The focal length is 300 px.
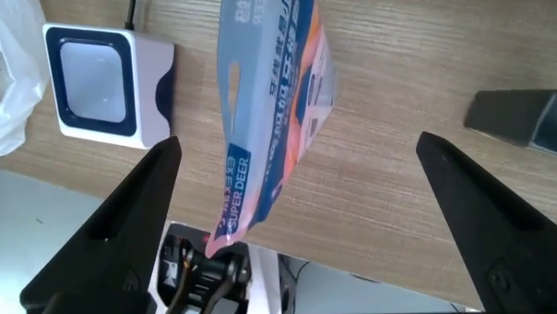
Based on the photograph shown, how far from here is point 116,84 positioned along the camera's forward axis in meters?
0.270

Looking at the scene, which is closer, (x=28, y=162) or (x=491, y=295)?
(x=491, y=295)

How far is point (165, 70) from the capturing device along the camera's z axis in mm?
304

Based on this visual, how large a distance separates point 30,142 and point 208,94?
24.1cm

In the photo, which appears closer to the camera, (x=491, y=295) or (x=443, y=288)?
(x=491, y=295)

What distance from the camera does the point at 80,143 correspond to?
0.349m

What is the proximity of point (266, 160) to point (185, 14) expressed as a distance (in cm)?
22.0

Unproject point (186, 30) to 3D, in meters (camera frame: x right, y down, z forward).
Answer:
(-0.093, -0.128, 0.305)

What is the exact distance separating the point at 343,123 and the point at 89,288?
26.5 cm

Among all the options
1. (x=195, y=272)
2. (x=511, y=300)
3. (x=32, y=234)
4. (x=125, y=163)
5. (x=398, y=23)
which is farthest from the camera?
(x=32, y=234)

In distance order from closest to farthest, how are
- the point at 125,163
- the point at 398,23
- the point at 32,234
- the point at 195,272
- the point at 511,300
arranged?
the point at 511,300
the point at 398,23
the point at 125,163
the point at 195,272
the point at 32,234

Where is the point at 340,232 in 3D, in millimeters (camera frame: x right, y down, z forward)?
(67, 81, 325)

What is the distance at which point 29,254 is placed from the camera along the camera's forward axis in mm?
1427

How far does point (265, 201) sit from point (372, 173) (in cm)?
16.7

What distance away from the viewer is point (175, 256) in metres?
0.961

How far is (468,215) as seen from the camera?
9.4 cm

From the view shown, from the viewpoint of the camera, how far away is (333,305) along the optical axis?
1139 mm

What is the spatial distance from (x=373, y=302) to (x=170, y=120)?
1.074m

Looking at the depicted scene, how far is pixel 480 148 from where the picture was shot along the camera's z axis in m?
0.283

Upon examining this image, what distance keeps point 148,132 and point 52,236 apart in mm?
1469

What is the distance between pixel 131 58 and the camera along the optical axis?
0.859ft

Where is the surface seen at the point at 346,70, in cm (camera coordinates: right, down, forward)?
(6.4, -8.2, 28.6)

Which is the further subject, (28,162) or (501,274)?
(28,162)
